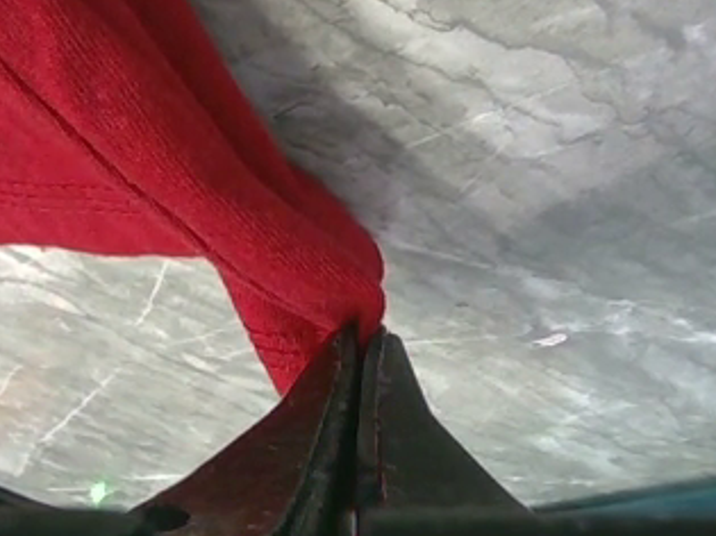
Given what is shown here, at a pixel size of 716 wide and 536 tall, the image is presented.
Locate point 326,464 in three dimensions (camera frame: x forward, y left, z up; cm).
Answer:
(9.1, 0.3, -2.0)

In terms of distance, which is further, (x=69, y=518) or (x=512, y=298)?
(x=512, y=298)

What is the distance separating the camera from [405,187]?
15.7cm

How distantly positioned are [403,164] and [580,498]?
14.6cm

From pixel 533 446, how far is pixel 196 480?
0.164 meters

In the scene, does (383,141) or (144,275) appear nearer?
(383,141)

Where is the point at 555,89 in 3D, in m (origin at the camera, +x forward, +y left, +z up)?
(0.131, -0.029, 0.026)

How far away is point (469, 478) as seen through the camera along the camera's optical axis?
0.085 meters

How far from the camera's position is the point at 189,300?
0.210 metres

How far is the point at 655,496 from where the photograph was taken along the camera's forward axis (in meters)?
0.243

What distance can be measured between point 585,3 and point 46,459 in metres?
0.286

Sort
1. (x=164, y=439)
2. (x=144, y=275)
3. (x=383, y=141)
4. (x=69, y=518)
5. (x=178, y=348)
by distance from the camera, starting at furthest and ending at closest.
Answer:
(x=164, y=439), (x=178, y=348), (x=144, y=275), (x=383, y=141), (x=69, y=518)

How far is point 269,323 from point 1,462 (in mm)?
232

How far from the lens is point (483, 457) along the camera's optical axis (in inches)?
9.79

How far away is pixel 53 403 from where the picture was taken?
11.29 inches

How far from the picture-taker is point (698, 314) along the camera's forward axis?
0.170 m

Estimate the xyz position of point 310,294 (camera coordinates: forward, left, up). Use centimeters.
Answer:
(15.2, 0.8, -0.4)

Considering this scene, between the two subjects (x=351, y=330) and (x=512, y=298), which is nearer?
(x=351, y=330)

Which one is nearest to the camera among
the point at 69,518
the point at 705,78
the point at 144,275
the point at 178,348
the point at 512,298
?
the point at 69,518

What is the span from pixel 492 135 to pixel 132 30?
0.187 ft

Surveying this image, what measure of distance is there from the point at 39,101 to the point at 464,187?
7.1cm

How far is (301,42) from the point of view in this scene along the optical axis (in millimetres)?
134

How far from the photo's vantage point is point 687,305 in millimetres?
168
